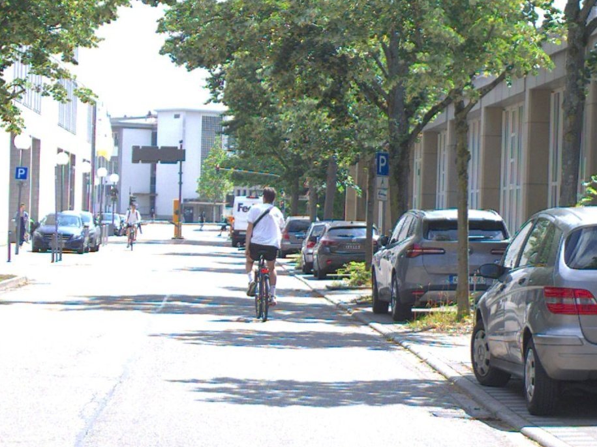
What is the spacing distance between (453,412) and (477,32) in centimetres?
1149

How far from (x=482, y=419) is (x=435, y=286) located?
594 inches

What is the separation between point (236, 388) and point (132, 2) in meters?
24.0

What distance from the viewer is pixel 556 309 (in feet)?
55.9

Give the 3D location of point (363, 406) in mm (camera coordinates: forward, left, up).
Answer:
(17677, -511, -1439)

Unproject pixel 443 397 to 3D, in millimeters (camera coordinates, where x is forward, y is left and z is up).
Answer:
(18895, -1226, -1467)

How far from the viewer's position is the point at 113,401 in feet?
56.5

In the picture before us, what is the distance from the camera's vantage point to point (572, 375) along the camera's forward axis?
17.0 metres

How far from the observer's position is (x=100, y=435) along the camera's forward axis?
1460 centimetres

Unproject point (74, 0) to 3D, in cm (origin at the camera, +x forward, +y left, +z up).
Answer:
(4138, 414, 409)

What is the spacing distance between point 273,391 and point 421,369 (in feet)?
11.7

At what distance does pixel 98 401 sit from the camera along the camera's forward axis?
56.1 feet

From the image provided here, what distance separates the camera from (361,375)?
20.8m

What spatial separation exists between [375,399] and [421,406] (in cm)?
59

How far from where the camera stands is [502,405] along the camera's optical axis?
18.4 metres

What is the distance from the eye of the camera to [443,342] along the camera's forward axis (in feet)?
85.3

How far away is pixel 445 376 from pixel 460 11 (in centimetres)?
861

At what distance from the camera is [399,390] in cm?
1946
